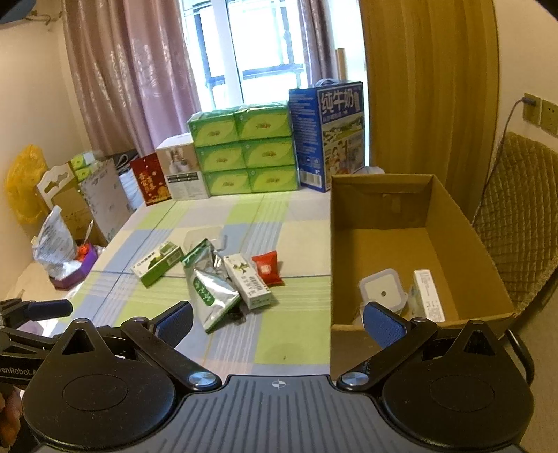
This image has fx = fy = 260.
How far is the green box at (157,263) located from the silver foil pouch at (209,291)? About 169 mm apart.
Judge whether the silver foil pouch at (209,291) lies more than 200 mm away from the camera. yes
What's the camera depth reading for the spot at pixel (61,231)? Around 978 mm.
If you measured straight from the white carton at (428,294) to the red packet at (267,268) with a ruler, what would you get? Around 273 mm, point to point.
Which is nearer to the camera, would you say: the white carton at (428,294) or the spot at pixel (299,283)? The white carton at (428,294) is the nearer one.
If I'm looking through this camera, how far away is the green box at (157,263)? The green box at (157,263) sits about 508 mm away.
